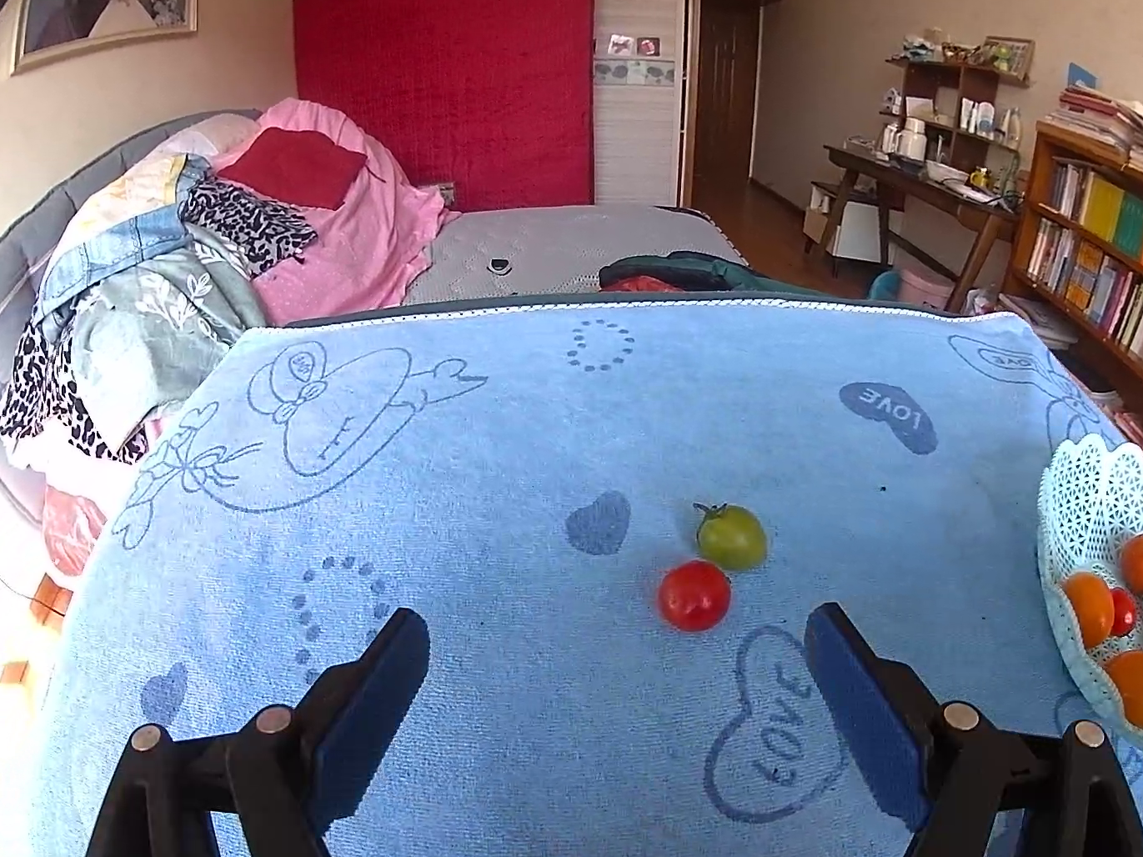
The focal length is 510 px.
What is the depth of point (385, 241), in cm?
129.4
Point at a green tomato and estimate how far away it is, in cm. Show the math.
Position in the image: (730, 538)
Edges: (697, 537), (765, 537)
Apparent span = 765 - 697 = 68 px
True span ≈ 3.0 cm
Depth = focal length * true span / apparent span = 510 * 3.0 / 68 = 22.5 cm
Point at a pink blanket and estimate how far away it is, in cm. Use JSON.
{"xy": [373, 244], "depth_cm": 122.7}
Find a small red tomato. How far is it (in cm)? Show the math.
Position in the image: (694, 594)
Edges: (658, 596), (730, 596)
Apparent span = 730 - 658 = 72 px
True span ≈ 2.9 cm
Depth = focal length * true span / apparent span = 510 * 2.9 / 72 = 20.5 cm
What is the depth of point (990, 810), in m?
0.044
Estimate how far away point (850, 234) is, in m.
2.347
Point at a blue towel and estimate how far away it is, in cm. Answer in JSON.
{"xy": [605, 805], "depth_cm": 15.1}
